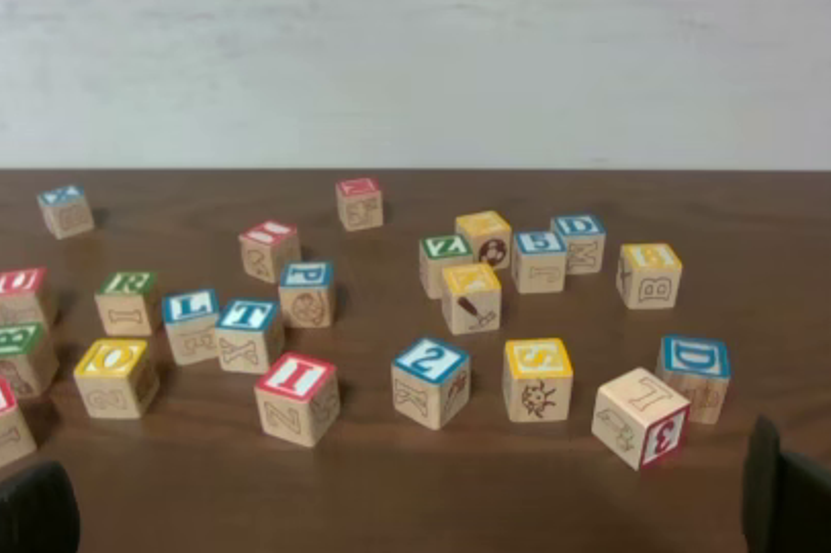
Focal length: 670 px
What forward advance puts the fingertips level with the butterfly cube at (x=432, y=365) (inches)? Round it. Use a full sentence.

For the fingertips to be even with the butterfly cube at (x=432, y=365), the arm must advance 8 inches.

need to line the fingers up with the butterfly cube at (x=432, y=365), which way, left or right? Use a full sentence.

From the hand's current position, the butterfly cube at (x=432, y=365) is to the right.

Hey, is the yellow-topped cube at (x=649, y=271) within 8 inches of your fingertips right now?

no

